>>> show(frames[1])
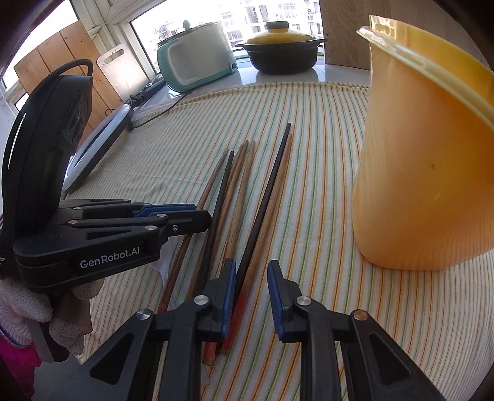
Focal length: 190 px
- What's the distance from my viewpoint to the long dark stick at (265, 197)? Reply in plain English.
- Estimated at 0.164 m.
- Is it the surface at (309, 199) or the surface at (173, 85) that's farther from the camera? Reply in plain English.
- The surface at (173, 85) is farther.
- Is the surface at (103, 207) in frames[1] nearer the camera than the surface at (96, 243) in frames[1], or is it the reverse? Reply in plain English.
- Should be the surface at (96, 243) in frames[1].
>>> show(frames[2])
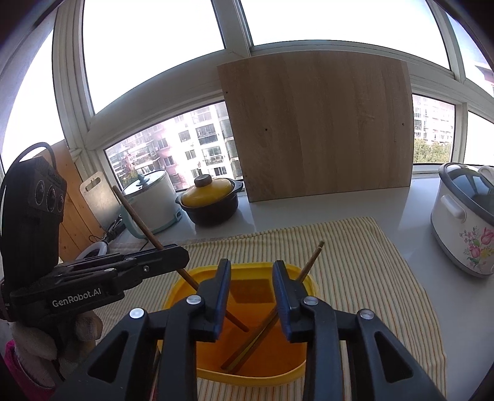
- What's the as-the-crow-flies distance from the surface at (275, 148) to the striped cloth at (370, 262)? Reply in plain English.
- Best guess: 0.356 m.
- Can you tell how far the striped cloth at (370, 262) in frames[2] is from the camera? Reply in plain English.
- That's 0.290 m.
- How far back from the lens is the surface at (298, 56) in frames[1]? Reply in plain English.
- Close to 0.260 m.
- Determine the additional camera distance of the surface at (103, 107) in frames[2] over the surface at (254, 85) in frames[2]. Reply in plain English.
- My estimate is 0.087 m.
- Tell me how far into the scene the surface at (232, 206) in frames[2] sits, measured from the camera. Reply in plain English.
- Looks like 0.504 m.
